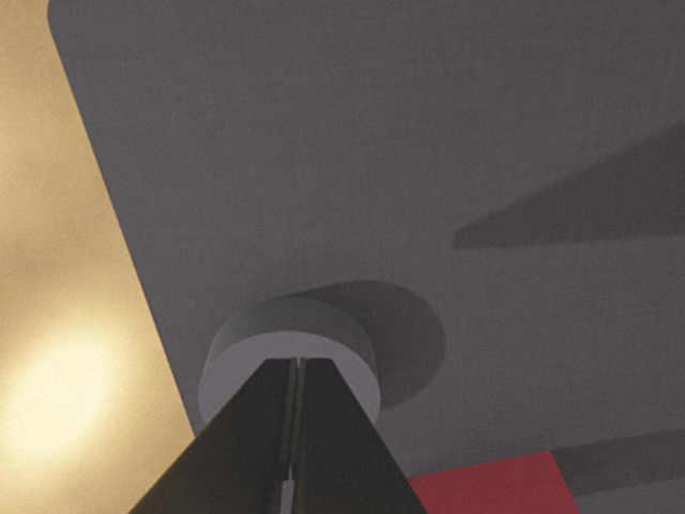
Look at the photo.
Q1. Please give distance of the spot at (473, 344) from the spot at (510, 292). (in m) Format: JSON
A1. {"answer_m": 0.024}

Q2. Identify the one closer to the camera: the spot at (629, 63) or the spot at (510, 292). Format: JSON
A2. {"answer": "spot at (629, 63)"}

Q3. Camera distance of the spot at (134, 6)? (in m) Format: JSON
A3. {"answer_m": 0.129}

Q4. In this photo, does the spot at (28, 191) lie less than 0.3 m from the point the shot was taken from? Format: JSON
A4. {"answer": true}

Q5. Camera distance of the spot at (594, 167)? (in m) Format: JSON
A5. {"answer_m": 0.154}

Q6. Tell me the distance between the camera and the spot at (473, 344). (in m) Format: JSON
A6. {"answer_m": 0.186}

Q7. From where this photo was taken, how far away is the spot at (102, 387)? (in m) Format: JSON
A7. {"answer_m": 0.192}

Q8. Roughly how far is the spot at (594, 167) from the spot at (629, 63) in the actual scene? (in m) Format: JSON
A8. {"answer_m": 0.030}

